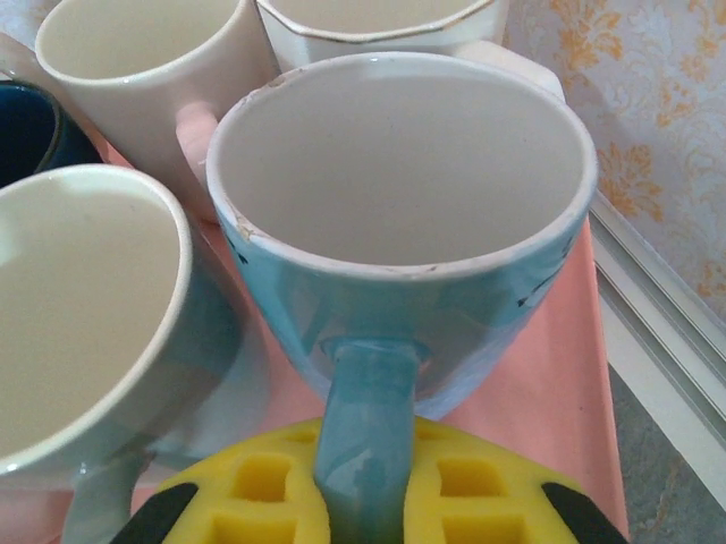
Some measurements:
- distance from camera to the spot at (347,525)?
- 5.5 cm
- Quick check: how far is the spot at (135,50) from the spot at (602,422)?
- 23.3 cm
- camera to the spot at (548,491) distance pls
- 6.1 cm
- Of the spot at (648,393) and the spot at (535,186), is the latter farther from the camera?
- no
